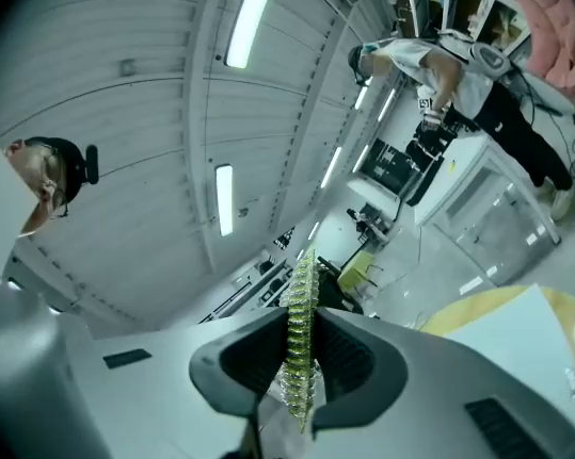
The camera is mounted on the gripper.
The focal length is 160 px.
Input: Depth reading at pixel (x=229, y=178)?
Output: Around 2.02 metres.
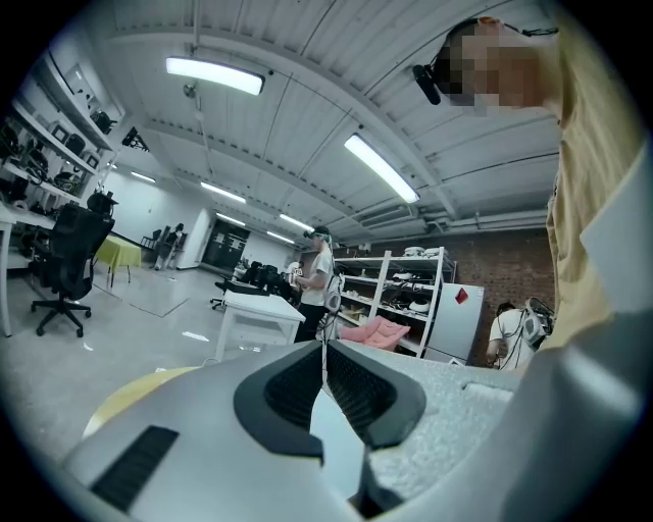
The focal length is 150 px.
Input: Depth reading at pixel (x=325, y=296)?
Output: Around 1.59 metres.
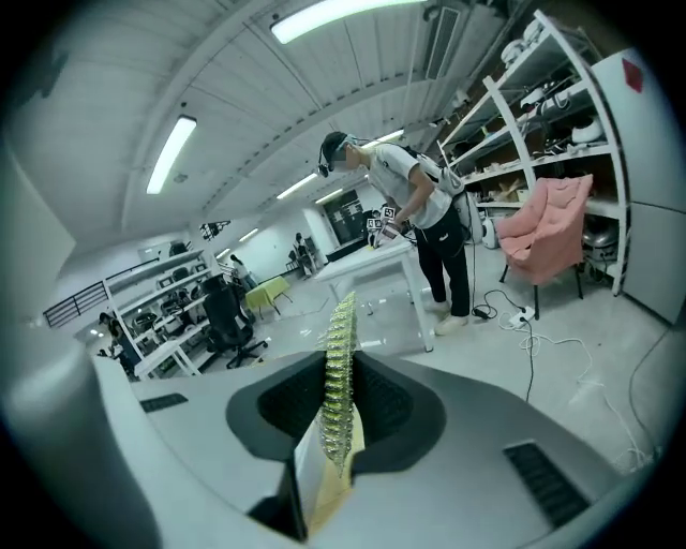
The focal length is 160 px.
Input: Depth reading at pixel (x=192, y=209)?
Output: Around 3.08 metres.
